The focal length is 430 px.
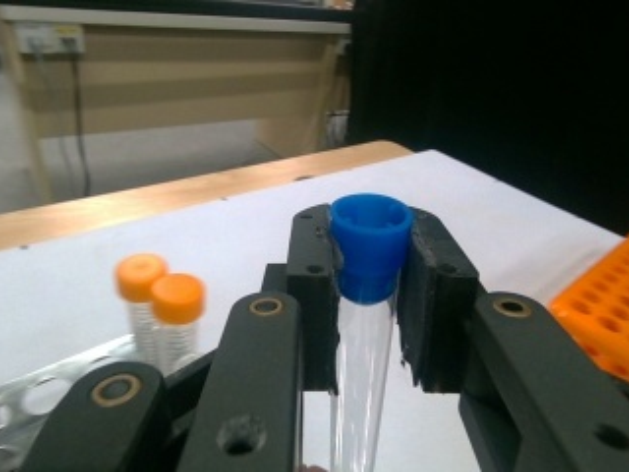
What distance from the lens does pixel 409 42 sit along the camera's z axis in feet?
4.758

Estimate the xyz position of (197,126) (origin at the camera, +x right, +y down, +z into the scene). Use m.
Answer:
(-0.685, -0.640, 2.505)

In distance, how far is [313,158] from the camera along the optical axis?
680mm

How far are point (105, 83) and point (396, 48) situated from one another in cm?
98.8

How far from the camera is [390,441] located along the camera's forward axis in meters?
0.265

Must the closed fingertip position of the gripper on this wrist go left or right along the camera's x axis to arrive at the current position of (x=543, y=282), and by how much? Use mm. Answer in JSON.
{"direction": "right", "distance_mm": 224}

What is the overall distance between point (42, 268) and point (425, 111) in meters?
1.383

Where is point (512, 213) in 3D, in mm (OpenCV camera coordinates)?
(259, -30, 555)

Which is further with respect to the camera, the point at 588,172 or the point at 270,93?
the point at 270,93

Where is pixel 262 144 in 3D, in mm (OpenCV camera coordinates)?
(-292, -514, 2403)

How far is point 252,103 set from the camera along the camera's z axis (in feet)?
5.867

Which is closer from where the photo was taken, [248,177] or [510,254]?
[510,254]

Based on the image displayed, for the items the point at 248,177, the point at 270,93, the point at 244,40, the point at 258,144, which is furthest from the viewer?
the point at 258,144

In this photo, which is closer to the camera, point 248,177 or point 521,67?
point 248,177

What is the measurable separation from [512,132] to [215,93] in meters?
1.088

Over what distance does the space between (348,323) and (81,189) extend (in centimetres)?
169.5

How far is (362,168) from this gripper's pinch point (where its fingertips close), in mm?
525

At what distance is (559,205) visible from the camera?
3.740 feet

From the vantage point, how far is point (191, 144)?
2275 mm

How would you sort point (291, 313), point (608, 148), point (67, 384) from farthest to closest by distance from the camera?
point (608, 148) → point (67, 384) → point (291, 313)

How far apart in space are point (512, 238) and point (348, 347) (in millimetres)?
459

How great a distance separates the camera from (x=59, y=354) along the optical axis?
0.287 metres

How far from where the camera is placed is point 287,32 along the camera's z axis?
1.701 meters

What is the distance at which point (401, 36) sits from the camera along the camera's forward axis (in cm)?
144.4

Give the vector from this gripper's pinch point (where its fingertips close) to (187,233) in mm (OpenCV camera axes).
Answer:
(-138, -5, 319)

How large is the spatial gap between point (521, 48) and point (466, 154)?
0.342 metres

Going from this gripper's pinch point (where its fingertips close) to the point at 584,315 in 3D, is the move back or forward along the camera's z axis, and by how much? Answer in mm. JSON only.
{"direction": "forward", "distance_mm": 205}
